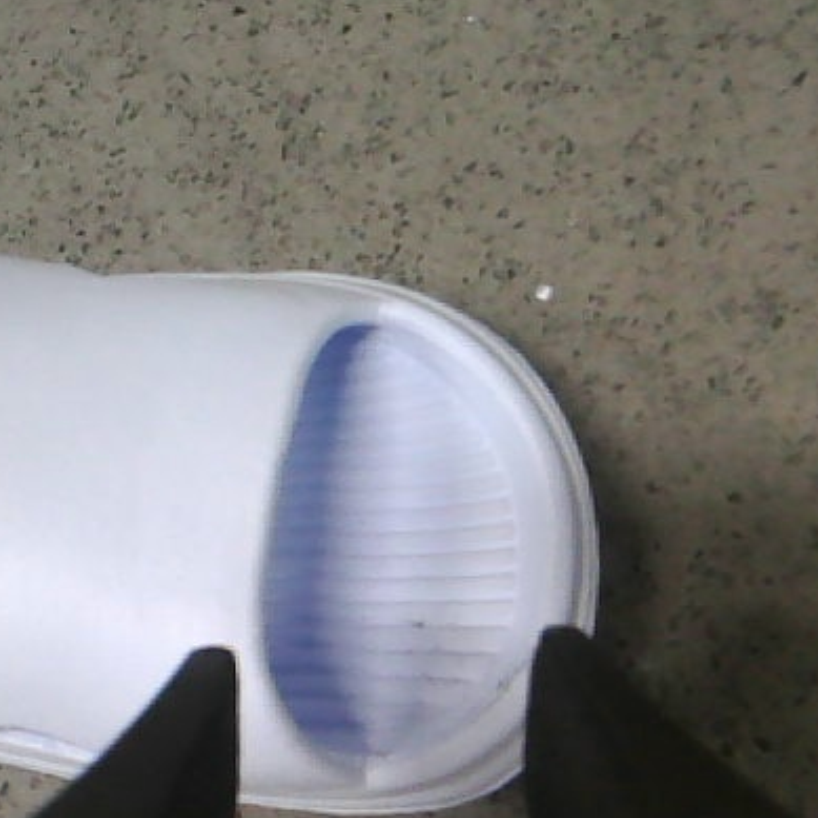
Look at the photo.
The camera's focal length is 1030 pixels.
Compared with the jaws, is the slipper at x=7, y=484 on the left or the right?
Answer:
left
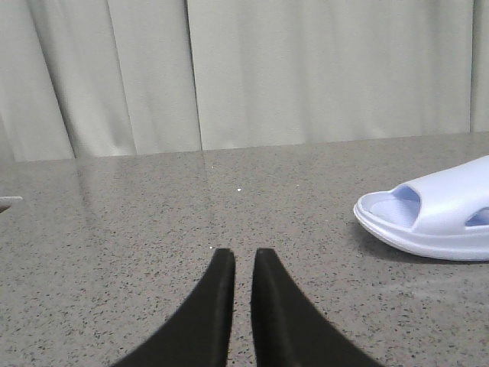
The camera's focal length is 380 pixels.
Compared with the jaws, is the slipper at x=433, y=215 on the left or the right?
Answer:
right
